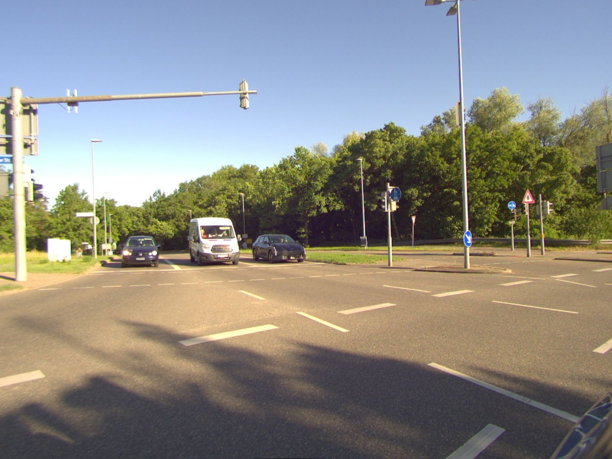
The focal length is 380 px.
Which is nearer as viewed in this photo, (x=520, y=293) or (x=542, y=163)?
(x=520, y=293)

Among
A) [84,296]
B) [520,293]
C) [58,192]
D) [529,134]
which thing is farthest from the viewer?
[58,192]

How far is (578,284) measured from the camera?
10.4m

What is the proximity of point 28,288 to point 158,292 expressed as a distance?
3.51 metres

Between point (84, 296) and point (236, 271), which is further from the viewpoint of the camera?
point (236, 271)

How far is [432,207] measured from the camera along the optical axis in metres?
39.7

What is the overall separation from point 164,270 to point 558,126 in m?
48.2

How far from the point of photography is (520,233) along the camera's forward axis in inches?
1454

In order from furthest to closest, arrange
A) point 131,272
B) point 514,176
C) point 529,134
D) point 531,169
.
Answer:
point 529,134
point 531,169
point 514,176
point 131,272

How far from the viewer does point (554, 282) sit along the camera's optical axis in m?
10.7

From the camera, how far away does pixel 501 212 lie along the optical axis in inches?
1627

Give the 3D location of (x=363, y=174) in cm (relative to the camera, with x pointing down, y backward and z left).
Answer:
(-624, -4471, -674)

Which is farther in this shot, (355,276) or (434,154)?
(434,154)

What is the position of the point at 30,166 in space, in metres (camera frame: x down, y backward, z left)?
(-1.88, -11.40, 8.52)

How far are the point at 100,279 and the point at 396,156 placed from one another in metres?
32.1

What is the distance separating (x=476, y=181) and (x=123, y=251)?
3183 centimetres

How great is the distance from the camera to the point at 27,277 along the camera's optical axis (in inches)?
467

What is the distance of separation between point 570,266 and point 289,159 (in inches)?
1298

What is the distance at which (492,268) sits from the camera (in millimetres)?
13631

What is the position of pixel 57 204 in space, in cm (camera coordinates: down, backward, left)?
(-434, -6602, 4417)

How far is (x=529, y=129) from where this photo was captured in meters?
42.9

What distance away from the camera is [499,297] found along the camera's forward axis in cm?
858

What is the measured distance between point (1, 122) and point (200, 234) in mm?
9111
